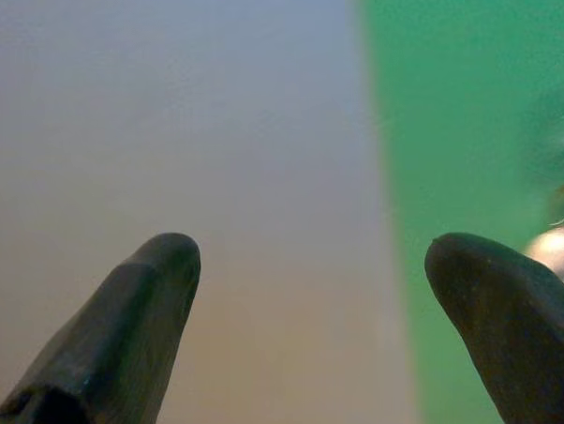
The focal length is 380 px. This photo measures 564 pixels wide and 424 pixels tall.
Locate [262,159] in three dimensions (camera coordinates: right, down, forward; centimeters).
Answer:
(-1.1, -3.0, 21.9)

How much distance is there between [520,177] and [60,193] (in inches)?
11.21

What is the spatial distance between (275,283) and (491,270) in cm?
20.7

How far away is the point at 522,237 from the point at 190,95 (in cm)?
19.8

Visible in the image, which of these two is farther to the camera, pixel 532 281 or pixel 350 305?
pixel 350 305

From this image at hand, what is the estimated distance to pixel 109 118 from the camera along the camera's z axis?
22.4 centimetres

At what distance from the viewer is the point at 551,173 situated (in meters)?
0.187

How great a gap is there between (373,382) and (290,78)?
25.8 cm

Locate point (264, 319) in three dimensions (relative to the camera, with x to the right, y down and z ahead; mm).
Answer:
(-13, 84, 298)

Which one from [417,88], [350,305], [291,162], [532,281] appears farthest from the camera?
[350,305]

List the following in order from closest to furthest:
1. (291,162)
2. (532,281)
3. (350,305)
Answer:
(532,281) < (291,162) < (350,305)

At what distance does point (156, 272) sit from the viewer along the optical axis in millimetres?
76

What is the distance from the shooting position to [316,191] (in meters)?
0.224

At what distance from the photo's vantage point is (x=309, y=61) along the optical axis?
0.184 m

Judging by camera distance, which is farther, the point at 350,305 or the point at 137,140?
the point at 350,305

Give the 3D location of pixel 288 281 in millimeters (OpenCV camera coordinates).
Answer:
(4, 50, 271)

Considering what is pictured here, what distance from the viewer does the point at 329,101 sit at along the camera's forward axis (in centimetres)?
19.3

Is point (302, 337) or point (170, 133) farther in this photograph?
point (302, 337)

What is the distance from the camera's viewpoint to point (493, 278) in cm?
7.6

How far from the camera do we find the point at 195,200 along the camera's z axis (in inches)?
9.67

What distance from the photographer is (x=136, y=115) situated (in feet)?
0.718

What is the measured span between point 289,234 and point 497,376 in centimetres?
17.8

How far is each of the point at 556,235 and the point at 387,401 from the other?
21.3 centimetres
